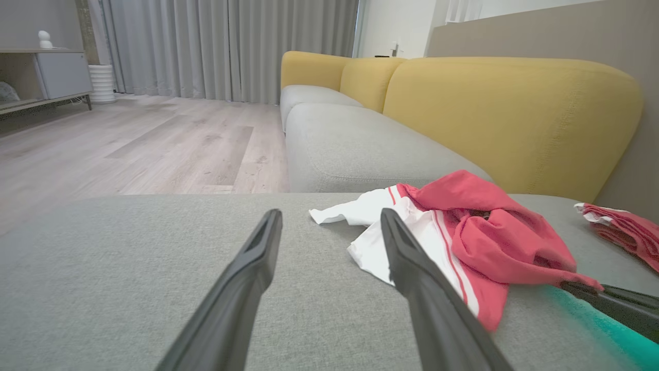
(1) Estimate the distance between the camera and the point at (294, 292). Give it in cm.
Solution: 22.7 centimetres
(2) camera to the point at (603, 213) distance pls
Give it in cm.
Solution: 37.0 centimetres
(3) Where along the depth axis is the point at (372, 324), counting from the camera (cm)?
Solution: 20.6 centimetres
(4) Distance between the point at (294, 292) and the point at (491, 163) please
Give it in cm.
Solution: 81.1 centimetres
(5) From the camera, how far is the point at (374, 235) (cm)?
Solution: 28.2 centimetres
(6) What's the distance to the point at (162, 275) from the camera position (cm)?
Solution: 22.9 centimetres
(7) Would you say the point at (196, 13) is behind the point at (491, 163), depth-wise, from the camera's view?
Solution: yes
